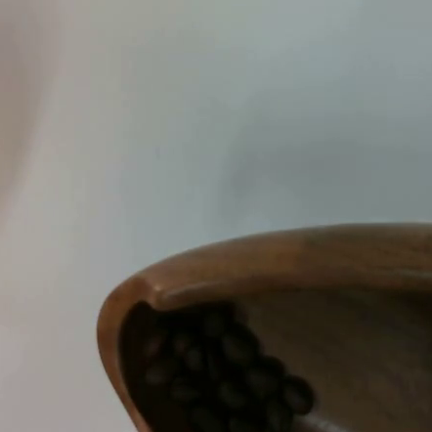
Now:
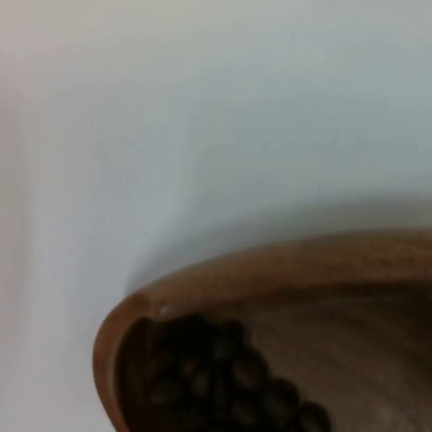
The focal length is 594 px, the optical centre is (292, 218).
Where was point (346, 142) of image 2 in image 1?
[401, 184]
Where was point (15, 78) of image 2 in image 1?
[203, 107]
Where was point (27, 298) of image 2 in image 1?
[181, 243]
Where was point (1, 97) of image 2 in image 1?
[191, 116]
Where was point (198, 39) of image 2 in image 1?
[324, 107]
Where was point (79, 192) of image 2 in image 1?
[229, 183]
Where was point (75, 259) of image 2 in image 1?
[218, 224]
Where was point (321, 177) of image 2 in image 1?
[382, 202]
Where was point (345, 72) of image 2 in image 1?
[408, 144]
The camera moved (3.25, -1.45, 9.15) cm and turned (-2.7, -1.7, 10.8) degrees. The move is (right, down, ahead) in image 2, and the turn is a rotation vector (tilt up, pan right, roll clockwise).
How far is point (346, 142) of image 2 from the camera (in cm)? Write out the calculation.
In image 1: (401, 184)
Lens distortion: small
With the camera's turn undone = (401, 184) rotated by (2.7, 1.7, -10.8) degrees = (409, 134)
Disparity in x = 409 - 346 = 63 px
Pixels from centre = 409 - 292 = 117 px
Depth = (focal length * move right - pixels from centre * move ahead) / disparity = (594 * 3.25 - 117 * 9.15) / 63 = (1930.5 - 1070.55) / 63 = 859.95 / 63 = 13.7 cm
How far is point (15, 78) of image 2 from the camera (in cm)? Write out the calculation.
In image 1: (203, 107)
Lens distortion: small
With the camera's turn undone = (203, 107) rotated by (2.7, 1.7, -10.8) degrees = (198, 96)
Disparity in x = 198 - 15 = 183 px
Pixels from centre = 198 - 292 = -94 px
Depth = (focal length * move right - pixels from centre * move ahead) / disparity = (594 * 3.25 - (-94) * 9.15) / 183 = (1930.5 - (-860.1)) / 183 = 2790.6 / 183 = 15.2 cm
